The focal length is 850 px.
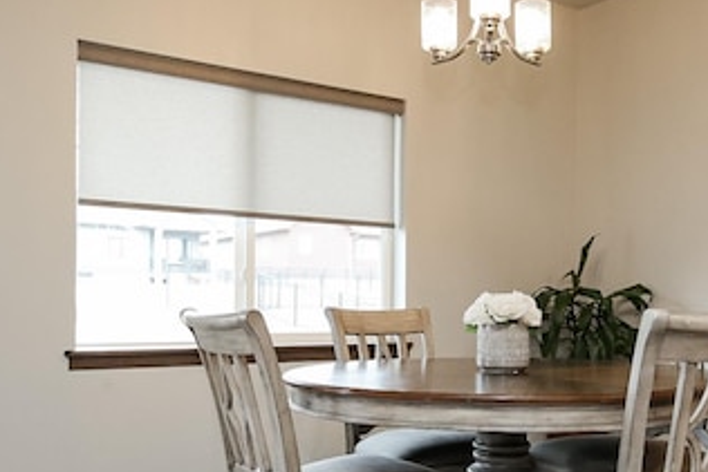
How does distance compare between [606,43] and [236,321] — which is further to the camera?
[606,43]

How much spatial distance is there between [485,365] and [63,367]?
160cm

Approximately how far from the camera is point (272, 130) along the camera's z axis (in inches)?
143

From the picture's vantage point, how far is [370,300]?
389cm

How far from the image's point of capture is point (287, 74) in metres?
3.64

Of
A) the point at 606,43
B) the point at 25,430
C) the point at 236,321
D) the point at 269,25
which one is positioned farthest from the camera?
the point at 606,43

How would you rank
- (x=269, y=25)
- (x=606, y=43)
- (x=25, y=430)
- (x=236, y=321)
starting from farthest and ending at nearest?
(x=606, y=43)
(x=269, y=25)
(x=25, y=430)
(x=236, y=321)

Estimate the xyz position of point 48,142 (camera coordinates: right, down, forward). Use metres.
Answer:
(-1.05, -0.32, 3.15)

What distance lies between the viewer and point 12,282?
10.0 ft

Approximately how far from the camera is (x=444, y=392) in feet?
5.90

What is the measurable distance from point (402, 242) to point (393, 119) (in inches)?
22.0

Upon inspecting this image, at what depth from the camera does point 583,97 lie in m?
4.42

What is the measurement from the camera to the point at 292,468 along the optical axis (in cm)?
179

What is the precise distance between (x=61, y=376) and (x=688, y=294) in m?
2.62

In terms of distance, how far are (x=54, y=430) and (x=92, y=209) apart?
2.68ft

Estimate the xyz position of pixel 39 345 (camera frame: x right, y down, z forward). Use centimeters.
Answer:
(-108, 39, 309)

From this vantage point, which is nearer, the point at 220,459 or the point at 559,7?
the point at 220,459

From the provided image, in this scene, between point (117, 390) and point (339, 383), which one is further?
point (117, 390)

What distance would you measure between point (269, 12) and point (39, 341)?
1.57 m

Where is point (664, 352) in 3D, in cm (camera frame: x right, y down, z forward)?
(58, 22, 152)

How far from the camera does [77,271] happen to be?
324 cm

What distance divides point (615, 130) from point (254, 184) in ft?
6.07

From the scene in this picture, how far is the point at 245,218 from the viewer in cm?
357
